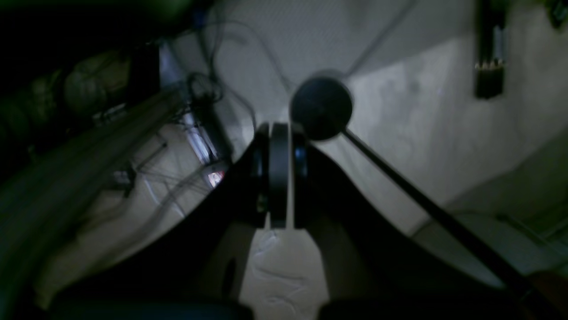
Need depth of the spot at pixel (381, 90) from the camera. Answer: 11.2 inches
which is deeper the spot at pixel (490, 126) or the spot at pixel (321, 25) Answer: The spot at pixel (490, 126)
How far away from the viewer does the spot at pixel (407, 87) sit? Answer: 11.3 inches
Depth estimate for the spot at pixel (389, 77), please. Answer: 11.0 inches
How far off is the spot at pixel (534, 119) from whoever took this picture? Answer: 12.6 inches
